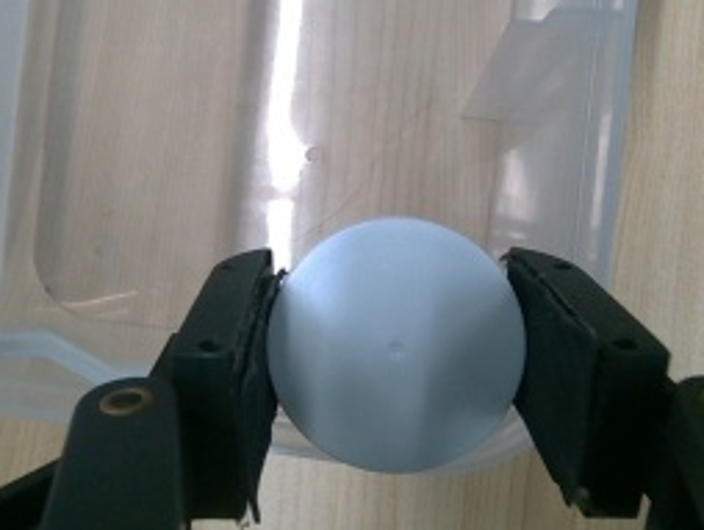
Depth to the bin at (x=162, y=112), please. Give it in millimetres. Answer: That's 234 mm.
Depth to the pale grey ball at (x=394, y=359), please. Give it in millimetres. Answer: That's 85 mm.
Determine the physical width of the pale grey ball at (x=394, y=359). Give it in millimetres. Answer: 38 mm
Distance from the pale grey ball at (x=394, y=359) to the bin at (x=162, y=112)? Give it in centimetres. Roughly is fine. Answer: Roughly 18 cm.
